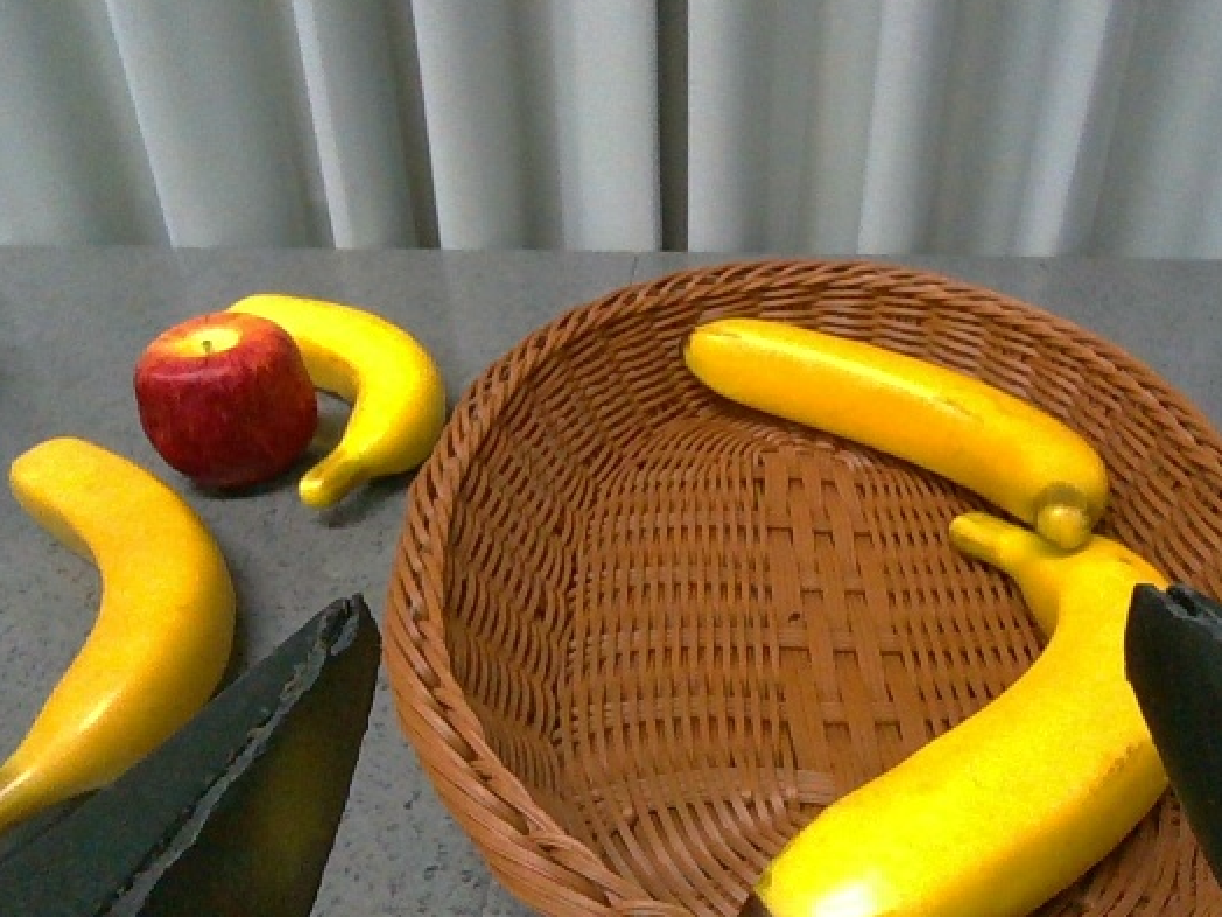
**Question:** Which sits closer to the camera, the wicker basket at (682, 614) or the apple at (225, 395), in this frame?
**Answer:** The wicker basket is nearer.

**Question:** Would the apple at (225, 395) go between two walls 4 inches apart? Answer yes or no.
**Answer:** yes

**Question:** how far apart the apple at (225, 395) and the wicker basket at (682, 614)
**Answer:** My estimate is 7.8 inches.

